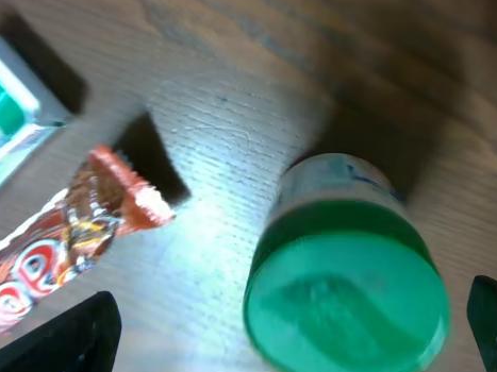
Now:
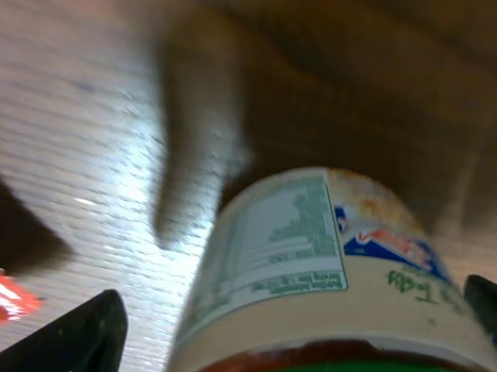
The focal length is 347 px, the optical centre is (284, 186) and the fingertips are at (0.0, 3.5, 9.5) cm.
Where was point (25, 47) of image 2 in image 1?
[196, 77]
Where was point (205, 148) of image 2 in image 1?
[288, 141]
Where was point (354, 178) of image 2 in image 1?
[359, 159]
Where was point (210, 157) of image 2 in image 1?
[290, 146]
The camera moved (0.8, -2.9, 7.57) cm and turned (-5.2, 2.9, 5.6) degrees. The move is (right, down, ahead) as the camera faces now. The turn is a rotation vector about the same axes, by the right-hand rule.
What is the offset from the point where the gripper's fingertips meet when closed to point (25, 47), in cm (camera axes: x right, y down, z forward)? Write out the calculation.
In image 1: (196, 77)
Lens distortion: small
With the camera's turn undone = (196, 77) rotated by (5.2, -2.9, -5.6) degrees = (161, 50)
Shift in x = 161 − 25 = 136 px
Pixels from centre = 161 − 284 = -123 px
Depth = (focal length × move right − pixels from centre × move ahead) / shift = (347 × 0.8 − (-123) × 7.57) / 136 = (277.6 − (-931.11)) / 136 = 1208.71 / 136 = 8.9 cm
Right of the camera ≈ -6.8 cm
Down from the camera ≈ -3.6 cm
From the fingertips = (right, down, depth) − fingertips = (-6.8, -3.6, 8.9) − (0.0, 3.5, 9.5) = (-6.8, -7.1, -0.6) cm
Between the fingers? no
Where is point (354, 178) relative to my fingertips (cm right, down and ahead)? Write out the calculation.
In image 1: (359, 159)
Lens distortion: small
With the camera's turn undone = (359, 159) rotated by (5.2, -2.9, -5.6) degrees = (337, 121)
Shift in y = 121 − 178 = -57 px
Pixels from centre = 121 − 186 = -65 px
Depth = (focal length × move down − pixels from centre × move ahead) / shift = (347 × (-2.9) − (-65) × 7.57) / (-57) = (-1006.3 − (-492.05)) / (-57) = -514.25 / (-57) = 9.0 cm
Right of the camera = (x − centre x) × depth / focal length = (354 − 284) × 9.0 / 347 = 1.8 cm
Down from the camera = (y − centre y) × depth / focal length = (178 − 186) × 9.0 / 347 = -0.2 cm
From the fingertips = (right, down, depth) − fingertips = (1.8, -0.2, 9.0) − (0.0, 3.5, 9.5) = (1.8, -3.7, -0.5) cm
Between the fingers? no
